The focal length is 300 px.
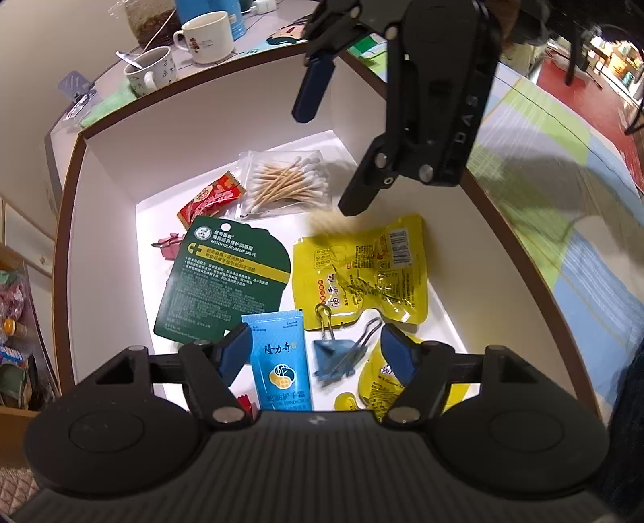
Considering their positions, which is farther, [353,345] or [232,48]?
[232,48]

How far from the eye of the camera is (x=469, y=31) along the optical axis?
7.5 centimetres

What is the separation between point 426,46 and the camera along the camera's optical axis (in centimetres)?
9.5

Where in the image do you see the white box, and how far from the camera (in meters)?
(105,225), 0.212 meters

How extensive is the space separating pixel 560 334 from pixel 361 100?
0.718 ft

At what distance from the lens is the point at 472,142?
0.103 metres

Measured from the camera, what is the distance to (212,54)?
414mm

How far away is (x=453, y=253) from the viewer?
187 mm

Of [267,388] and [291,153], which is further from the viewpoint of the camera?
[291,153]

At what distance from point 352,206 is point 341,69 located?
0.497ft

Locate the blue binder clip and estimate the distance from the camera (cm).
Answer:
(331, 355), 21.4 cm

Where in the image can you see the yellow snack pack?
(362, 269)

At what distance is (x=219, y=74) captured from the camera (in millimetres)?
213

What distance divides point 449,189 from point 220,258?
0.176 metres

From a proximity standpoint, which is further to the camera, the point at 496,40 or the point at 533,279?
the point at 533,279

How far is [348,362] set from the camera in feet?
0.698

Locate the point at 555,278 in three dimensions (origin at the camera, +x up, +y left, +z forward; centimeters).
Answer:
(-2.3, -24.1, 23.2)

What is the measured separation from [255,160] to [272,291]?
133 millimetres

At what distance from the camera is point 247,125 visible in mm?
275

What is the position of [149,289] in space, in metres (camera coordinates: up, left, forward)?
(-0.031, 0.155, 0.248)

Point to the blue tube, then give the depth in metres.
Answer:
(281,362), 0.205 metres
